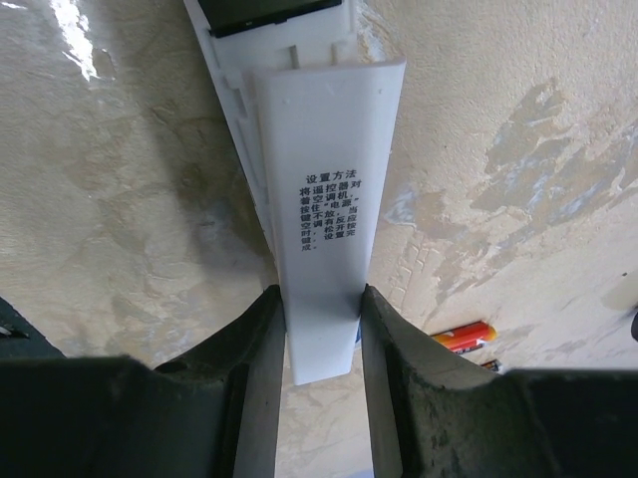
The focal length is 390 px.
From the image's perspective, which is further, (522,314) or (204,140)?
(522,314)

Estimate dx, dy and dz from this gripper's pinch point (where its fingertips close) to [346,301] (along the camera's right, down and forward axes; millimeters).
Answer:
(8, 1, -14)

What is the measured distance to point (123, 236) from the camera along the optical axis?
12.1cm

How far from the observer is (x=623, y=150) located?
6.74 inches

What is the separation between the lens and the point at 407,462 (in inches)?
2.61

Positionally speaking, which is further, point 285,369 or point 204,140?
point 285,369

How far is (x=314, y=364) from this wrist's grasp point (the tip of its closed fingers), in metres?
0.037

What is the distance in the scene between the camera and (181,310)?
6.22 inches

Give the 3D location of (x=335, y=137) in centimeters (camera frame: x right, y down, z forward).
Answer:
(0.2, -2.3, 8.4)

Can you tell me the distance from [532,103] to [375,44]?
0.067 meters

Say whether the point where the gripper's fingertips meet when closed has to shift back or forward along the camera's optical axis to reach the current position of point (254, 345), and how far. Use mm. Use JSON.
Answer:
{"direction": "back", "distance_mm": 62}

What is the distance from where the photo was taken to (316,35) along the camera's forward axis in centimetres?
8.0

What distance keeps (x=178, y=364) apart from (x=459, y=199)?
0.126 metres

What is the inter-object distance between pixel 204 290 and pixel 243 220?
0.127ft

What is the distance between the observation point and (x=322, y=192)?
0.095 meters

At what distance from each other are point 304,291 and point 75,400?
0.093 metres

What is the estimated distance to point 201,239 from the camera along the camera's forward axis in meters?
0.133

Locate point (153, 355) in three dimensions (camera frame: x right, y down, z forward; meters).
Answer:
(-0.078, 0.050, 0.176)

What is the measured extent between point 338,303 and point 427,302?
0.103 metres

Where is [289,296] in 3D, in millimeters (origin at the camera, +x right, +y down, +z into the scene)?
(-12, 16, 125)

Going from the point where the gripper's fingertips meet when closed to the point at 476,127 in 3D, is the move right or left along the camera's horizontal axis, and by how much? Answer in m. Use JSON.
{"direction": "right", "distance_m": 0.052}

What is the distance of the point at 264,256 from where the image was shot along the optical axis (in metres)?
0.149

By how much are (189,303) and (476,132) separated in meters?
0.125

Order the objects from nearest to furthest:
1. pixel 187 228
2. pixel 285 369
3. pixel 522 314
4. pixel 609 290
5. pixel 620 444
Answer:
pixel 620 444, pixel 187 228, pixel 285 369, pixel 522 314, pixel 609 290

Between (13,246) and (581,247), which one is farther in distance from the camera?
(581,247)

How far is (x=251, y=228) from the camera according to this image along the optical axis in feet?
0.446

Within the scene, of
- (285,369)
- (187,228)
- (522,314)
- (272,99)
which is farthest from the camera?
(522,314)
